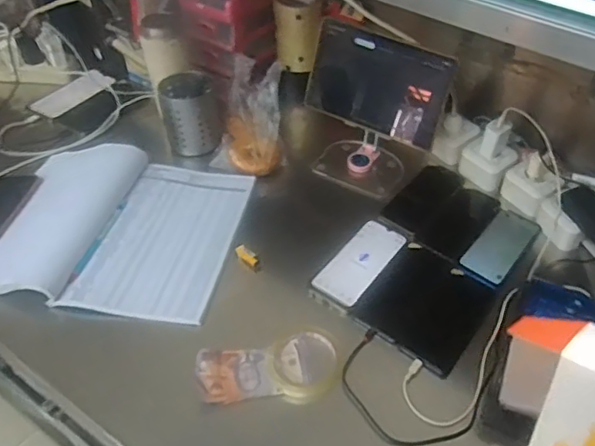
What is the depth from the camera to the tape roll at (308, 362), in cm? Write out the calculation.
Edge pixels: (305, 330), (305, 403)
Real size parallel to the image plane ≈ 9.4 cm
Apparent size = 403 - 330 = 73 px
Focal length ≈ 550 px
Depth = focal length * real size / apparent size = 550 * 9.4 / 73 = 70.8 cm
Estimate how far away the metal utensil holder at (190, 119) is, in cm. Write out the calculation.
Edge pixels: (190, 70), (190, 158)
Real size parallel to the image plane ≈ 15.8 cm
Apparent size = 158 - 70 = 88 px
Depth = focal length * real size / apparent size = 550 * 15.8 / 88 = 98.8 cm
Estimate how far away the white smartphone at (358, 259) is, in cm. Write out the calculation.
Edge pixels: (387, 227), (327, 298)
Real size parallel to the image plane ≈ 14.0 cm
Apparent size = sqrt((387 - 327)^2 + (298 - 227)^2) = 93 px
Depth = focal length * real size / apparent size = 550 * 14.0 / 93 = 82.8 cm
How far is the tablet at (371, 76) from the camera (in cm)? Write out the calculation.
Edge pixels: (314, 61), (445, 105)
Real size parallel to the image plane ≈ 24.2 cm
Apparent size = sqrt((445 - 314)^2 + (105 - 61)^2) = 138 px
Depth = focal length * real size / apparent size = 550 * 24.2 / 138 = 96.4 cm
